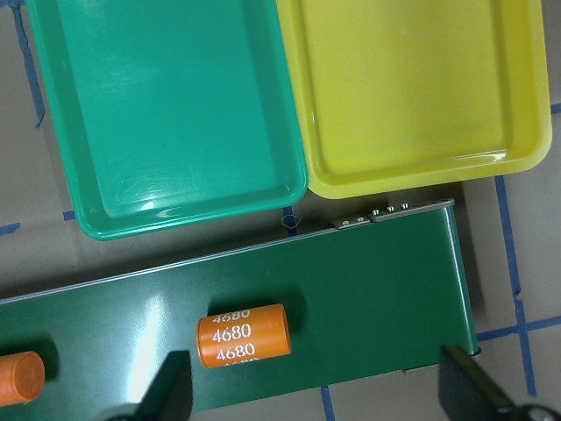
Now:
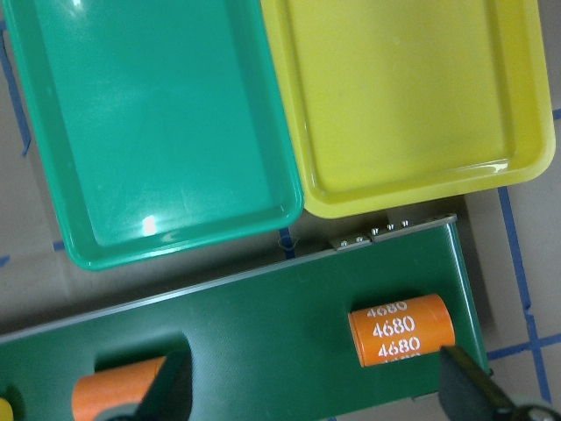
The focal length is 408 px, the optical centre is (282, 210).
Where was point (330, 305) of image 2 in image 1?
[329, 281]
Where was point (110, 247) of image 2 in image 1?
[118, 219]
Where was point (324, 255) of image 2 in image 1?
[326, 233]
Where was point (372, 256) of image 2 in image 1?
[372, 235]
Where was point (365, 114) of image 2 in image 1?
[371, 100]
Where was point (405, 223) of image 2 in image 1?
[405, 205]
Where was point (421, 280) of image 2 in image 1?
[417, 260]
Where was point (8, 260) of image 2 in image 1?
[18, 227]
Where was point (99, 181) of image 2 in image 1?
[110, 155]
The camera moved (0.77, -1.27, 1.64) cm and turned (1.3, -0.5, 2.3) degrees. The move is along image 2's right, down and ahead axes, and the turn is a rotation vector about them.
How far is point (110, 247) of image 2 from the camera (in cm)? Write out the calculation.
Match in image 1: (118, 219)
Lens distortion: small
Without the rotation = (118, 219) rotated by (-1.3, 0.5, -2.3) degrees = (123, 235)
Parallax in x = 123 - 110 = 13 px
Pixels from centre = 123 - 282 = -159 px
Depth = (focal length * move right - pixels from centre * move ahead) / parallax = (408 * 0.77 - (-159) * 1.64) / 13 = (314.16 - (-260.76)) / 13 = 574.92 / 13 = 44.2 cm
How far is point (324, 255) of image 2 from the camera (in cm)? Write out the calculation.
Match in image 1: (326, 233)
Lens distortion: small
Without the rotation = (326, 233) rotated by (-1.3, 0.5, -2.3) degrees = (331, 240)
Parallax in y = 240 - 255 = -15 px
Pixels from centre = 240 - 210 = 30 px
Depth = (focal length * move down - pixels from centre * move ahead) / parallax = (408 * (-1.27) - 30 * 1.64) / (-15) = (-518.16 - 49.2) / (-15) = -567.36 / (-15) = 37.8 cm
